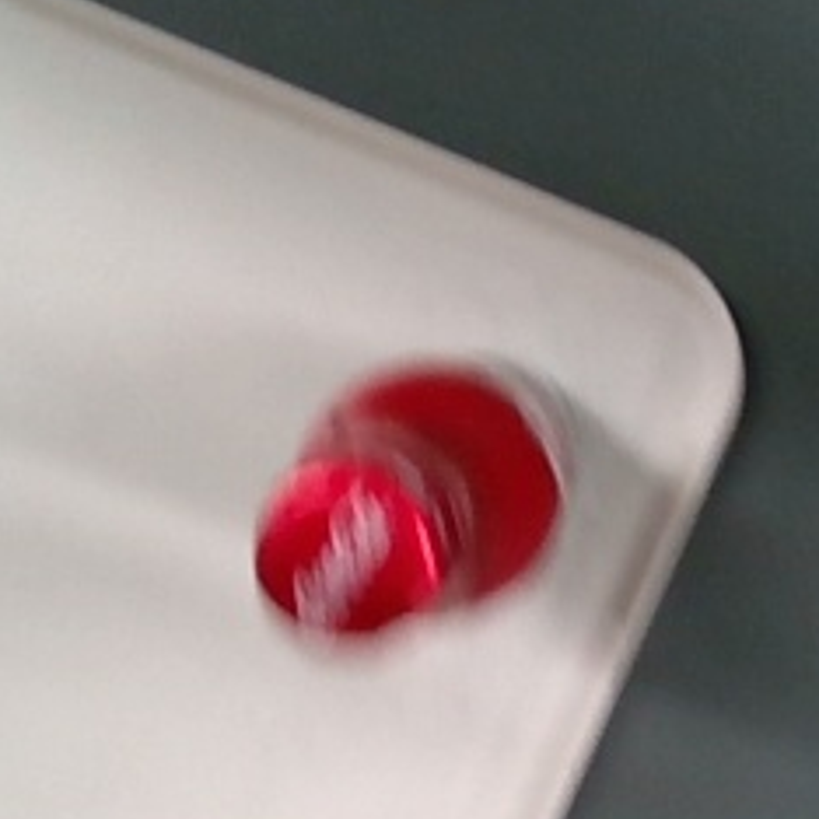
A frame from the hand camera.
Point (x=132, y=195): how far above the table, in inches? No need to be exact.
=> 0 inches.
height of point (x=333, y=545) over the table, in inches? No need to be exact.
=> 7 inches.
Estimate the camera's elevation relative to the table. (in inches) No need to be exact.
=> 15 inches.
